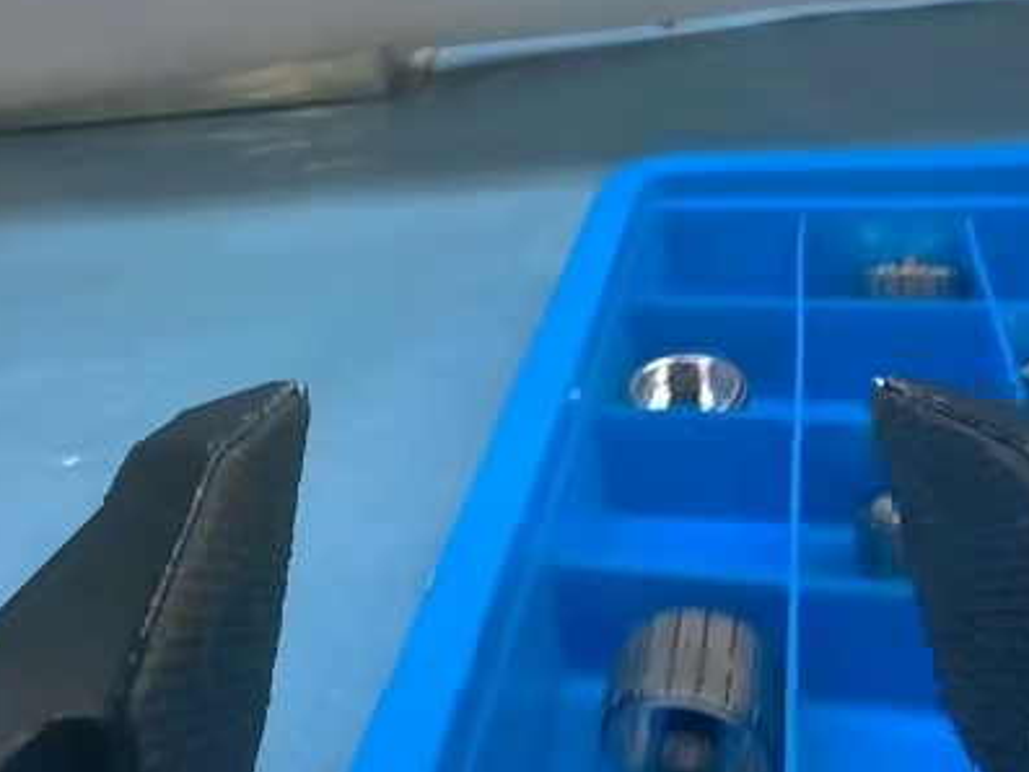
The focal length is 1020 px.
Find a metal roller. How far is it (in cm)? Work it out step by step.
Position in the image: (693, 718)
Opposite edges: (605, 705), (776, 705)
Size in the image = 776 - 605 = 171 px
Actual size ~ 3.2 cm
Distance from the camera = focal length * actual size / size in the image = 1020 * 3.2 / 171 = 19.1 cm
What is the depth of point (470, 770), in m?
0.17
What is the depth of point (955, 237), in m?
0.32
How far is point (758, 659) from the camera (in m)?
0.19
